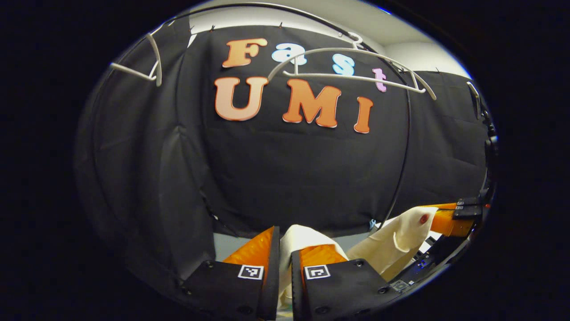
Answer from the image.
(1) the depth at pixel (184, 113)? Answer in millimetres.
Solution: roughly 725 mm
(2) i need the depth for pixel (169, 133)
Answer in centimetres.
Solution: roughly 65.0 cm
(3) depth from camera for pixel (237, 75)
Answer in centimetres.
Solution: roughly 71.9 cm
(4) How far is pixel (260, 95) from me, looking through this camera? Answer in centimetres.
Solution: roughly 79.2 cm
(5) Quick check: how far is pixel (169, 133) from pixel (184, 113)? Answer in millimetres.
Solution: roughly 189 mm
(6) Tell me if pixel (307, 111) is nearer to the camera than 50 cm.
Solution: no
